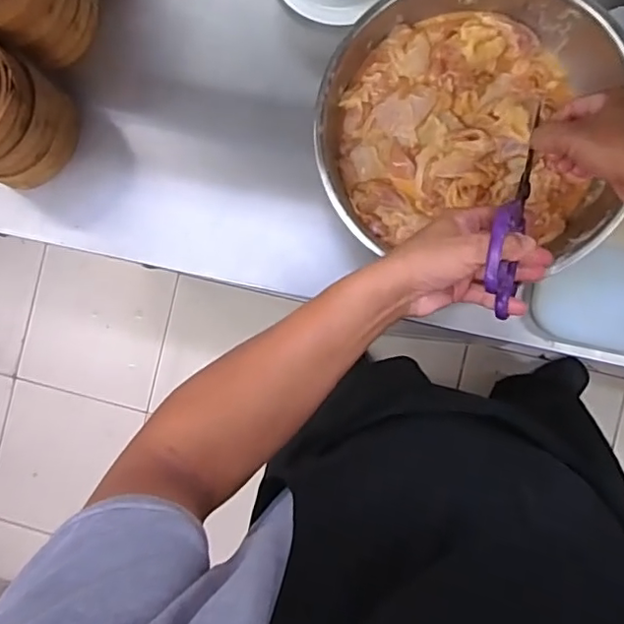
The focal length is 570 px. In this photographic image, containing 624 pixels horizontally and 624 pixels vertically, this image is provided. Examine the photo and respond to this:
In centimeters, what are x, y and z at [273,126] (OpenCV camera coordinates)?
(-5.2, -24.7, 74.1)

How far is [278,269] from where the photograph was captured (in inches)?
28.89

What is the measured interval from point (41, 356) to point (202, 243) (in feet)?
3.848

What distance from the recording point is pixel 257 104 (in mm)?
738

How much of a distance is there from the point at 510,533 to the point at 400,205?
0.388m

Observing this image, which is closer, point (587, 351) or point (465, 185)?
point (465, 185)

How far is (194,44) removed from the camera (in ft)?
2.380

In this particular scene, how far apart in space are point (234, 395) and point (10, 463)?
1.541 meters

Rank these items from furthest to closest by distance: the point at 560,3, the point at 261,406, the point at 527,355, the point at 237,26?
the point at 527,355 > the point at 237,26 > the point at 560,3 > the point at 261,406

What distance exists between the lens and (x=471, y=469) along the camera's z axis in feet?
1.398

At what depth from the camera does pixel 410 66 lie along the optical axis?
2.089 feet

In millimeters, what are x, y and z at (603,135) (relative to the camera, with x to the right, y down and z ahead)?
(241, -148, 481)

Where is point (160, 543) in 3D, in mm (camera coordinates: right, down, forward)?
(-92, 139, 351)

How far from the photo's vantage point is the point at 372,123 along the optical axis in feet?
2.115

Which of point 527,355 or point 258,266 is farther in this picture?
point 527,355

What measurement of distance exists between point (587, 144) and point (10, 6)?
60.9 cm

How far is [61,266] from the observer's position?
165.1cm

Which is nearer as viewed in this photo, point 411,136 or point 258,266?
point 411,136

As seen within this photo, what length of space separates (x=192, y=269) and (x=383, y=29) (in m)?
0.366

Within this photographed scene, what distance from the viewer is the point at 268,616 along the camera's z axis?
28.7cm

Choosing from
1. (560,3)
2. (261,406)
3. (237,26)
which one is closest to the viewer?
(261,406)

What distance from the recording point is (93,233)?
28.84 inches

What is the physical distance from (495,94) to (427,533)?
49.5cm
